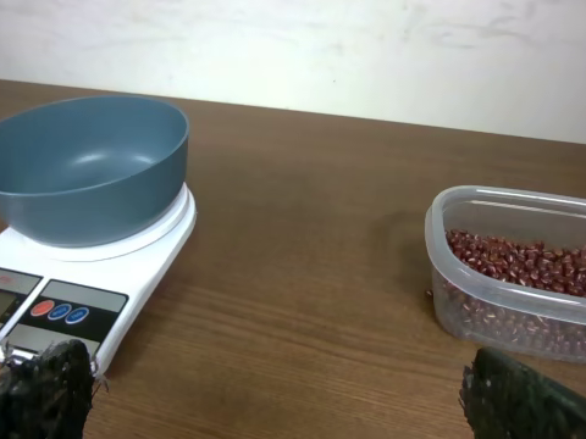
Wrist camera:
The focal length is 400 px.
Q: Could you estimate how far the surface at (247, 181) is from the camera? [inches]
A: ~17.9 in
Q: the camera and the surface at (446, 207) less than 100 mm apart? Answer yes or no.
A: no
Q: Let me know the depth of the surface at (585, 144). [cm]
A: ~55.9 cm
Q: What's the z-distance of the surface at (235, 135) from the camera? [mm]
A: ~546 mm
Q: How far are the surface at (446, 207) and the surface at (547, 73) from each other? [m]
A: ~0.352 m
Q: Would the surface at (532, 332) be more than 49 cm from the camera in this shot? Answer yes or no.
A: no
